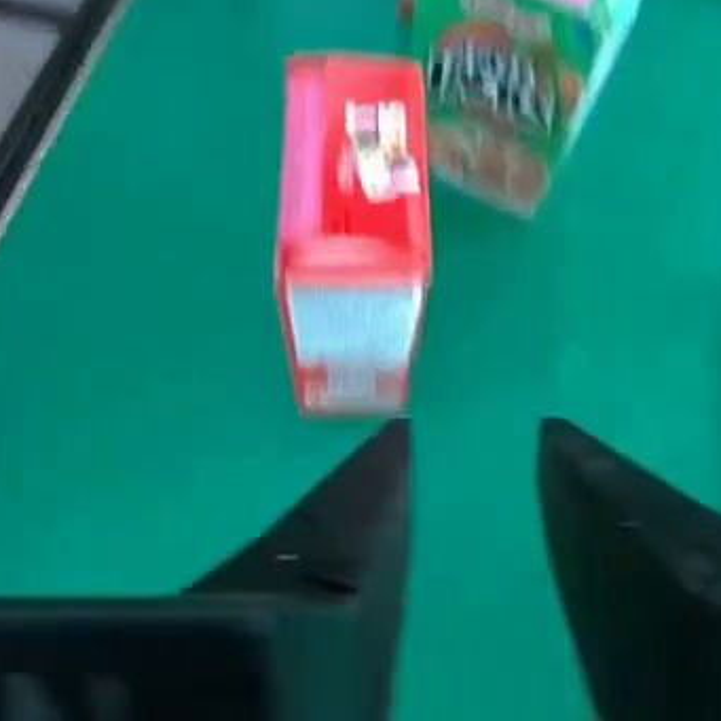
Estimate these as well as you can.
**hmm, the green cereal box near x=516, y=47... left of my hand or right?**
right

**Report the distance the green cereal box near x=516, y=47 lies ahead of the fingertips along the gripper's heading. [cm]**
17.6 cm

**Homework: in the wrist camera image, how far above or below the gripper axis is the green cereal box near x=516, y=47, in cm?**
6.8 cm up

